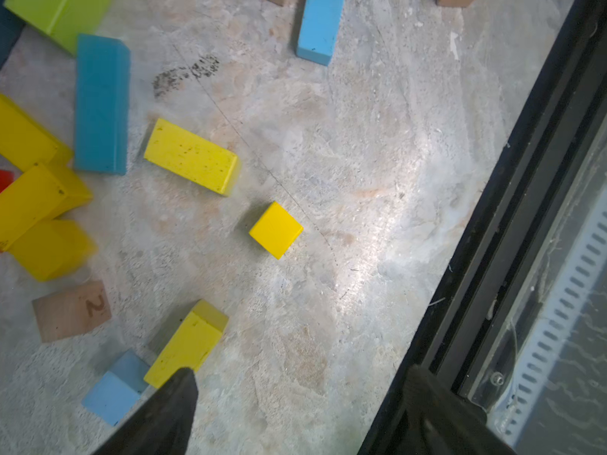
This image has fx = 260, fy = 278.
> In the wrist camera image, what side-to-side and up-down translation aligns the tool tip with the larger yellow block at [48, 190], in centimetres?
Left by 17 centimetres, up by 3 centimetres.
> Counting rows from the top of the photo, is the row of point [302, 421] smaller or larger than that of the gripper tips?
Larger.
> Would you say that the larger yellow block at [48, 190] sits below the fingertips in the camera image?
No.
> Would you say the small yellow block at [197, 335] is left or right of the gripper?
Left.
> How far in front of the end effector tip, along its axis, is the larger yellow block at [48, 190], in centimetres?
Approximately 10 centimetres.
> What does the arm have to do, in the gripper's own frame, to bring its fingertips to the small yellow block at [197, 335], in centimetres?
Left by 8 centimetres, down by 6 centimetres, forward by 7 centimetres.
